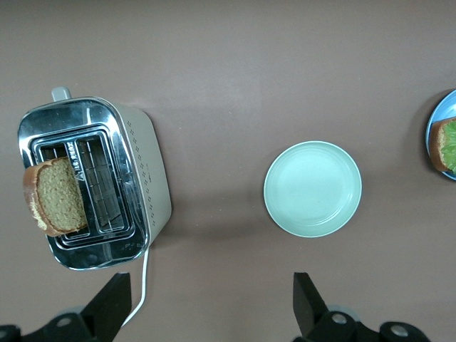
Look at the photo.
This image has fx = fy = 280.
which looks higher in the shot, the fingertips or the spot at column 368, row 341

the fingertips

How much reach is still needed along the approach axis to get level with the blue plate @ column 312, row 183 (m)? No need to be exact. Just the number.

0.41

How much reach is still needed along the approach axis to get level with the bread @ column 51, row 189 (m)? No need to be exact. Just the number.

0.21

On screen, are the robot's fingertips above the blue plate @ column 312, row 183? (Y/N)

N

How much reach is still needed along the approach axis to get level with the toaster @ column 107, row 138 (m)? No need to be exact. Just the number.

0.23

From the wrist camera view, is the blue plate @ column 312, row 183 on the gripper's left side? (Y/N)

N

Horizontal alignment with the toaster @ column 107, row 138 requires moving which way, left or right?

left

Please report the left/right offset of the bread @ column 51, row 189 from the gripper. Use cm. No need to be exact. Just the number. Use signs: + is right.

-23

